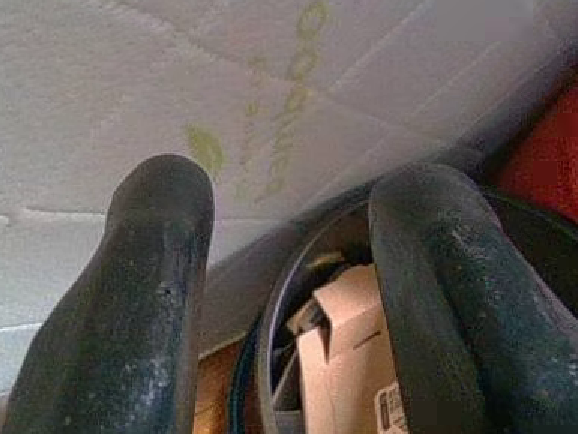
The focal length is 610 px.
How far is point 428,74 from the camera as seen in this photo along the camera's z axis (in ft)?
1.049

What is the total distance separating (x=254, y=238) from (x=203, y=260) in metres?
0.312

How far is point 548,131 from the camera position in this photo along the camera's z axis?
45.6 cm

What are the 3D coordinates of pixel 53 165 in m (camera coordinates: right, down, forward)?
(-0.086, -0.019, 0.217)

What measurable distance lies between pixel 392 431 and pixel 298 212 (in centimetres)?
20.8

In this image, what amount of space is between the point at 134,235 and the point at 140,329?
0.016 meters

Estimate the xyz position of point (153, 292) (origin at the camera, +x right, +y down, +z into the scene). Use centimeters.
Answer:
(-1.5, 0.8, 6.6)

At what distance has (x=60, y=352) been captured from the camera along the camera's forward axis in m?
0.061

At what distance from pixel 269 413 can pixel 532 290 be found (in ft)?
1.060

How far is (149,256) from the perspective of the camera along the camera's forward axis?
0.071 meters

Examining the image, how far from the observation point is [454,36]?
0.978 feet

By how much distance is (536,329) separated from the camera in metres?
0.064

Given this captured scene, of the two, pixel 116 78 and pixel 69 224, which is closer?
pixel 116 78

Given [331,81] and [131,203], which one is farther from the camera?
[331,81]

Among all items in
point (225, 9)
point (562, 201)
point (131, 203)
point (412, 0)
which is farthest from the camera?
point (562, 201)

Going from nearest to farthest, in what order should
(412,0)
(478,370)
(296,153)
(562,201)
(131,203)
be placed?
(478,370), (131,203), (412,0), (296,153), (562,201)

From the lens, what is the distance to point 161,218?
0.079 metres

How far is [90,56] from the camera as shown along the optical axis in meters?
0.180

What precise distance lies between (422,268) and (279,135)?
0.222 m

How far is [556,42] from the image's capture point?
37.6 cm

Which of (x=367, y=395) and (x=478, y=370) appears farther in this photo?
(x=367, y=395)

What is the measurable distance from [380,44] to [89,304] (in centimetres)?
22.9

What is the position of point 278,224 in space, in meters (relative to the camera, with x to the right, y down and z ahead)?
(-0.007, 0.004, 0.399)
